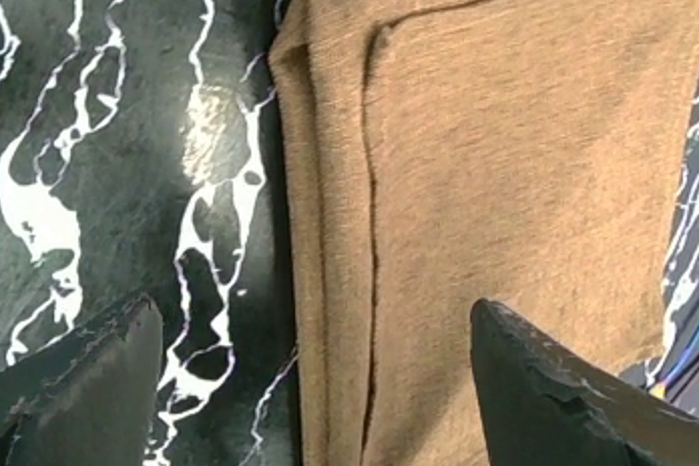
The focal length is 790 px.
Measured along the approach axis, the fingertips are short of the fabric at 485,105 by 12.5 cm.
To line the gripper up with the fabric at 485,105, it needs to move 5.5 cm to the right.
